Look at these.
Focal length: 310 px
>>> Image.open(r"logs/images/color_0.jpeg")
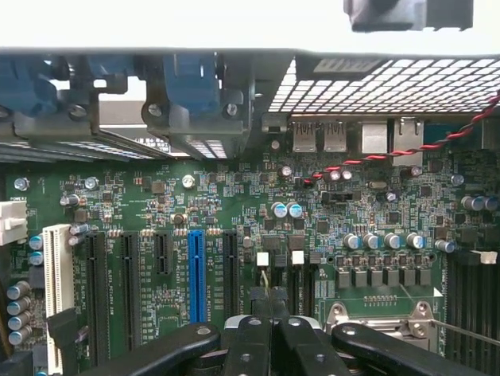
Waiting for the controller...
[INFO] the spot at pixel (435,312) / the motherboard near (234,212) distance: 146 millimetres.
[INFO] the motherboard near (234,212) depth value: 194 millimetres.
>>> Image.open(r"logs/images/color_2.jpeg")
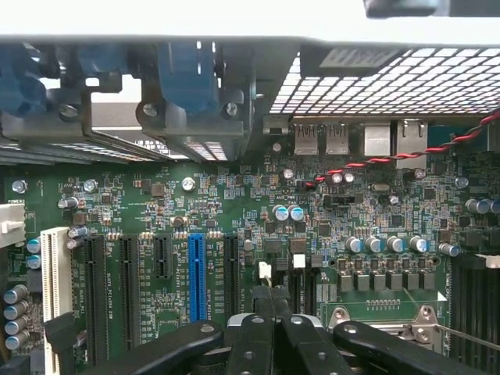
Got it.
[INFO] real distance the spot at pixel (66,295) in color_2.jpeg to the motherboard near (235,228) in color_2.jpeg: 106 millimetres.
